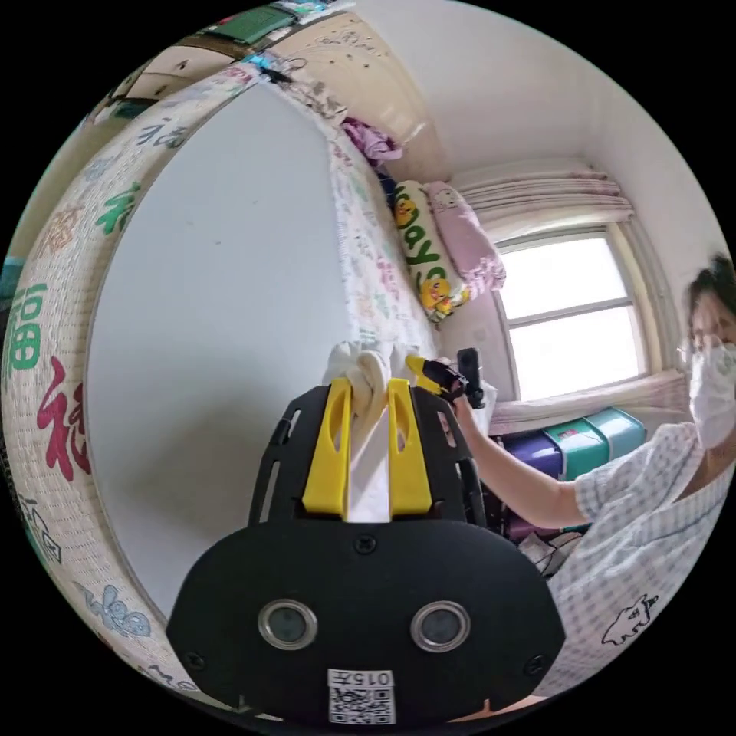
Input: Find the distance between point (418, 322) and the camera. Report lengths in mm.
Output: 1241 mm
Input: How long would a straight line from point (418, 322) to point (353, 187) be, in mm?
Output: 820 mm
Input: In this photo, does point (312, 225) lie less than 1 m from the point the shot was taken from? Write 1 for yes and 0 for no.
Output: 1
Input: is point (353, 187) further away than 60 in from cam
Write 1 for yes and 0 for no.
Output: 0
